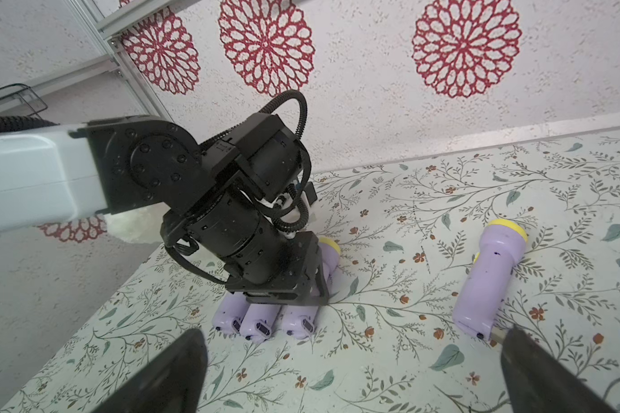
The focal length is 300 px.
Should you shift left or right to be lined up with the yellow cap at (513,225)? right
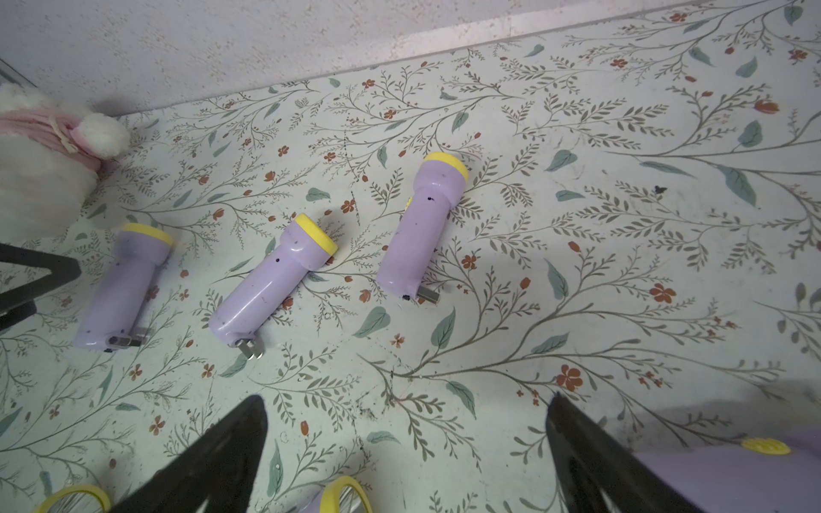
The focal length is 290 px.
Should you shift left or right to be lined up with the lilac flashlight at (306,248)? left
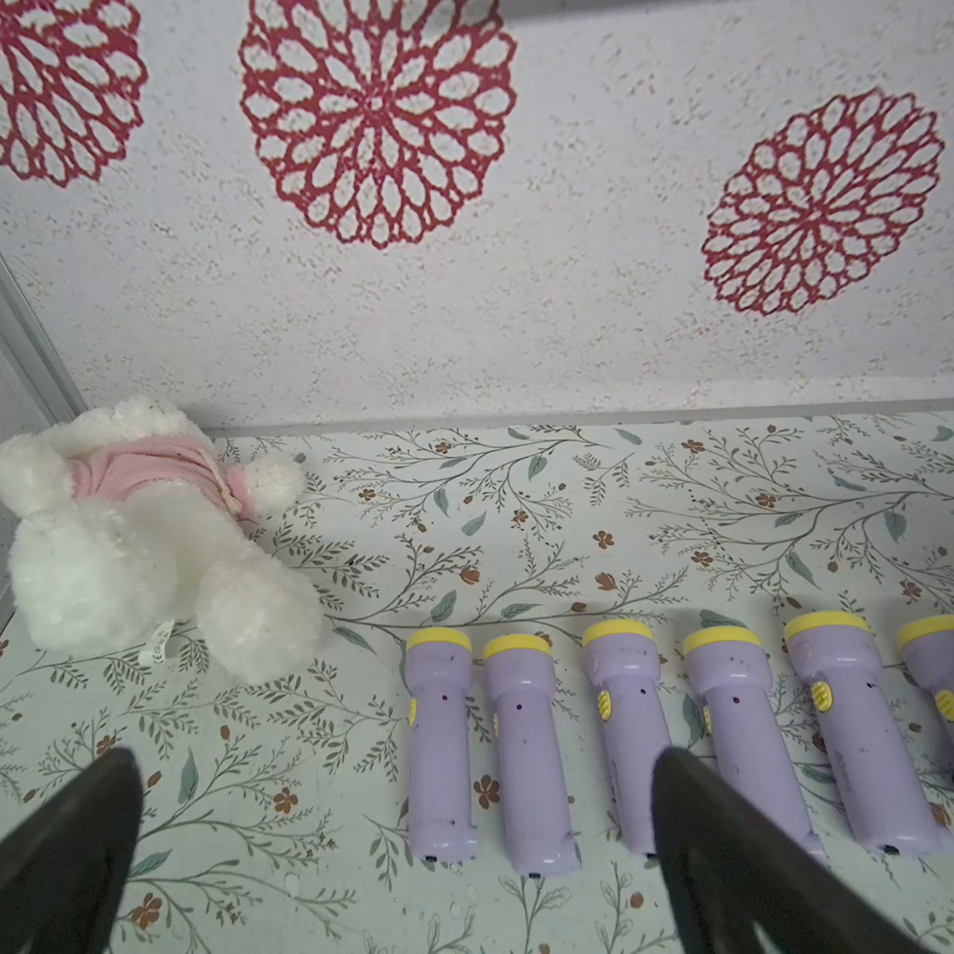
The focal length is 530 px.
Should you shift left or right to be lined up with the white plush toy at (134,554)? left
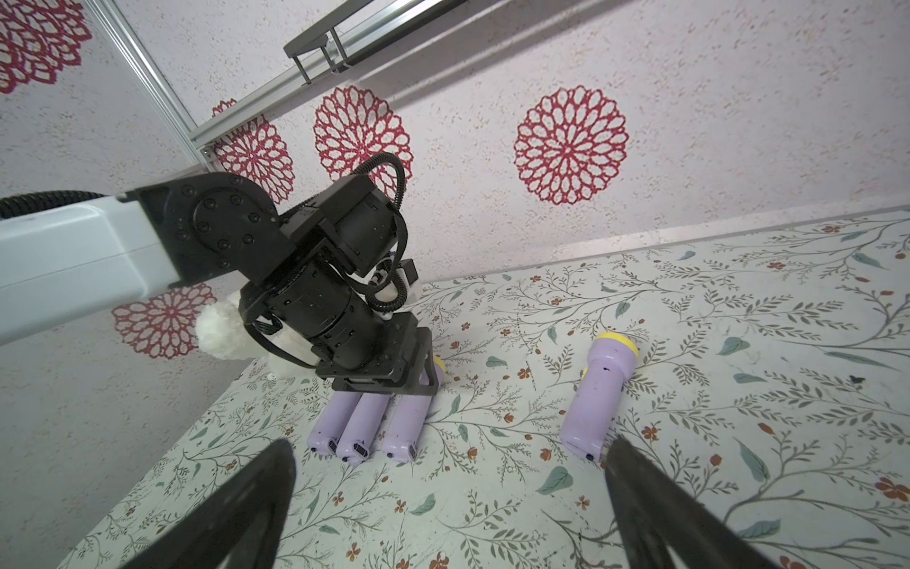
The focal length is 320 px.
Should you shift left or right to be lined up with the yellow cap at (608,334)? right
